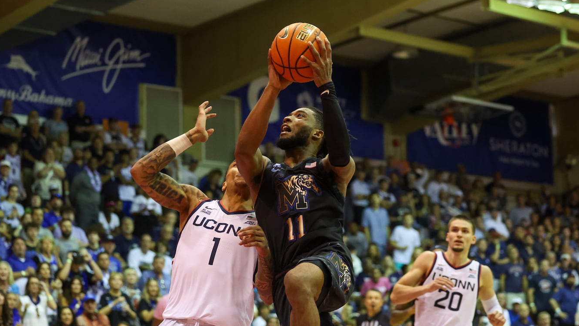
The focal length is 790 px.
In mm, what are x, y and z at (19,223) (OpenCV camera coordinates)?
(-4258, 951, 12505)

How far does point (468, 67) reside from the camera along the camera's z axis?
2003 centimetres

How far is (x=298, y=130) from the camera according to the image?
535 cm

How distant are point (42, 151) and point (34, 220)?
2245 mm

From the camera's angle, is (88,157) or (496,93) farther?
(496,93)

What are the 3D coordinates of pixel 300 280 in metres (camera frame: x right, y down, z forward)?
(0.06, 0.69, 4.64)

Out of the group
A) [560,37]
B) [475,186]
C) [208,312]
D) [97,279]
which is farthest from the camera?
[475,186]

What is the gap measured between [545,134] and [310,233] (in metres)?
22.6

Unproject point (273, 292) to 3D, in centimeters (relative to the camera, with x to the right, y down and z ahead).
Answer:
(-10, 85, 523)

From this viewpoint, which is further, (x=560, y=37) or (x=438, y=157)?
(x=438, y=157)

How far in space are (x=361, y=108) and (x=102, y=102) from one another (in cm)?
746

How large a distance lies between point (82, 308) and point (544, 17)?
35.3ft

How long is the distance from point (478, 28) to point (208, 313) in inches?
617

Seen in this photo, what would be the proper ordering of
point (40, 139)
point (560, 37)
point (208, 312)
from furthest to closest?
1. point (560, 37)
2. point (40, 139)
3. point (208, 312)

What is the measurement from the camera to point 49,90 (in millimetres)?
16658

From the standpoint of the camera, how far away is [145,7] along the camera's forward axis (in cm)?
1735

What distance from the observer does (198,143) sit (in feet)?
59.4

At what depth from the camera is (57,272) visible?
1181 cm

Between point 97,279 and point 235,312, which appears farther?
point 97,279

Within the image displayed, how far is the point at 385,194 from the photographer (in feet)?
61.1

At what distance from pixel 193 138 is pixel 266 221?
89cm

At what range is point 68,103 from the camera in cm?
1686

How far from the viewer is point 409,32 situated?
65.6 feet
